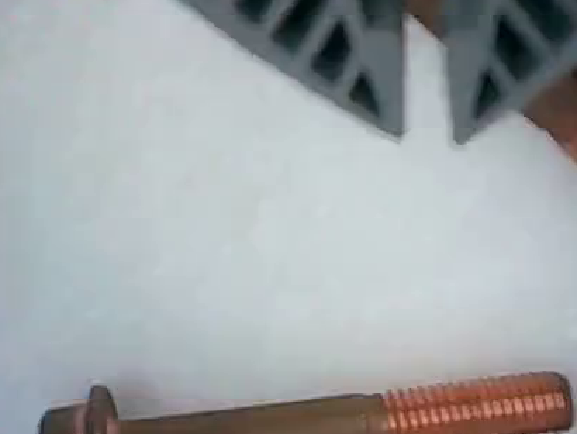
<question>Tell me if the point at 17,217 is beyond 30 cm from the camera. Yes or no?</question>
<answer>no</answer>
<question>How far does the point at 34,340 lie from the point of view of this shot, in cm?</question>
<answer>I'd say 15.5 cm.</answer>
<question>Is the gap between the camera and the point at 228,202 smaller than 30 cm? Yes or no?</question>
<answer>yes</answer>
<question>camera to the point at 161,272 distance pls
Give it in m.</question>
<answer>It's roughly 0.160 m from the lens.</answer>
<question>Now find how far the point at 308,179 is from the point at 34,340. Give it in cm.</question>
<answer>About 8.1 cm, straight-line.</answer>
